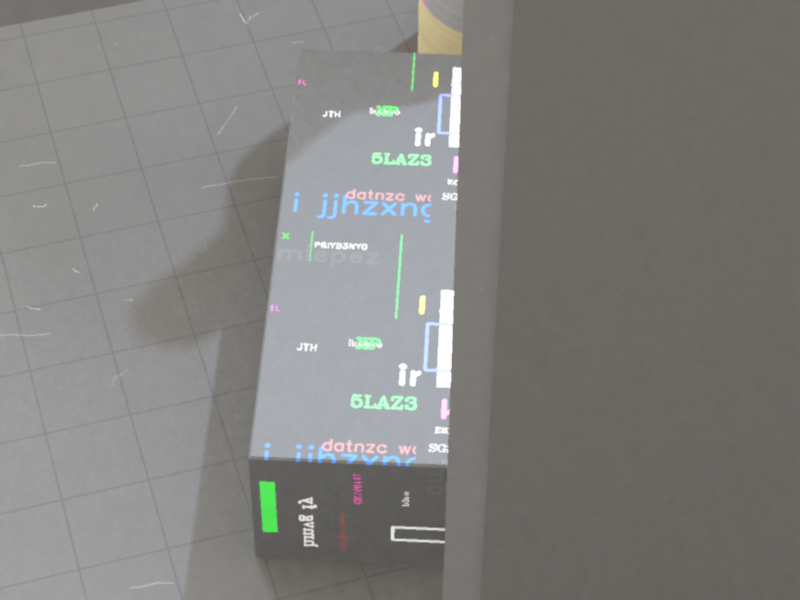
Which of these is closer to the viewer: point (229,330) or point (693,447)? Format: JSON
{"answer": "point (693,447)"}
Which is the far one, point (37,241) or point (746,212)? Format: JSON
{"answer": "point (37,241)"}
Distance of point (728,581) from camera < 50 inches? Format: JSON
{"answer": true}
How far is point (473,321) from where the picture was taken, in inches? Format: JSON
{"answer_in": 17.9}
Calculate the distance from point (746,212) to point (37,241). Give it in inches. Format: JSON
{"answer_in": 21.5}
